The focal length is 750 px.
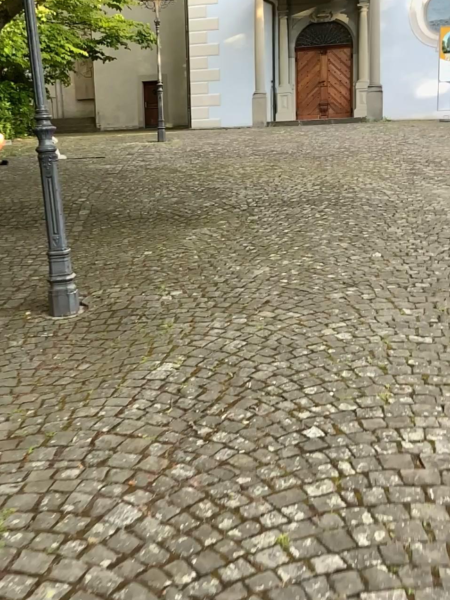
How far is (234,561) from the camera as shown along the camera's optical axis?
6.68 feet

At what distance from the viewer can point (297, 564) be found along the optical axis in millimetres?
2007

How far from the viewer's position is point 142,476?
252cm

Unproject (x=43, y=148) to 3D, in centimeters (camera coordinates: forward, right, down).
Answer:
(440, -109, -91)

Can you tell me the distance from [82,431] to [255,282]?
2.04 m

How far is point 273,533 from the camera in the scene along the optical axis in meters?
2.15

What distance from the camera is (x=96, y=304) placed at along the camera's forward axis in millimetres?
4680

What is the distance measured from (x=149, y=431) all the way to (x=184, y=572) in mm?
898

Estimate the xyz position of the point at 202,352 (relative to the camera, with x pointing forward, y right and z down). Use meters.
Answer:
(3.64, -0.11, 0.25)

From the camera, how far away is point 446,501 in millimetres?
2246

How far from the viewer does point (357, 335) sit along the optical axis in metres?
3.68

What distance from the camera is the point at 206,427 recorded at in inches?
112

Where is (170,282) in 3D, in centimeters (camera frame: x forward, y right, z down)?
(490, -36, -11)

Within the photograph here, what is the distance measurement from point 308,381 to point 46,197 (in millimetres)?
2017

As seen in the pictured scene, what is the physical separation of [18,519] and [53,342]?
6.13 feet

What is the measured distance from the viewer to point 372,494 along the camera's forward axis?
2.31 metres
